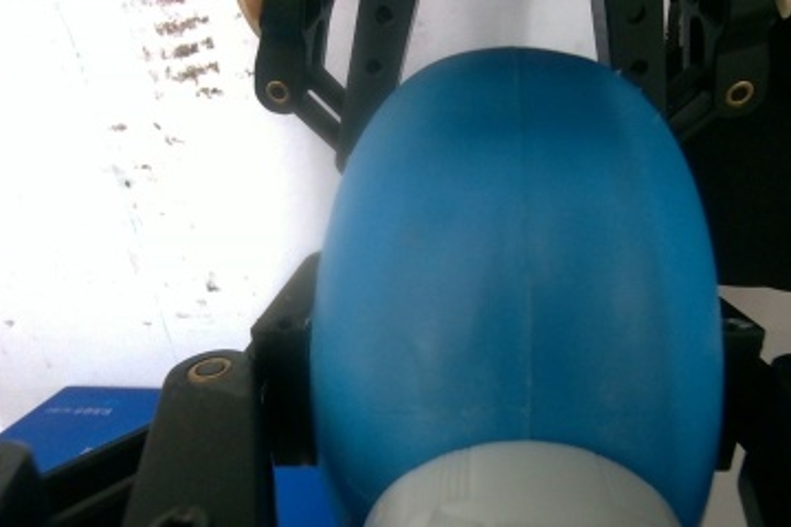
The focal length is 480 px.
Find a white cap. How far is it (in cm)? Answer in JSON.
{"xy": [521, 495], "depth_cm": 5.3}
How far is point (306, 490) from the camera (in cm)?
24.3
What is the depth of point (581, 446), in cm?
6.2
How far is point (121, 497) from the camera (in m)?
0.064
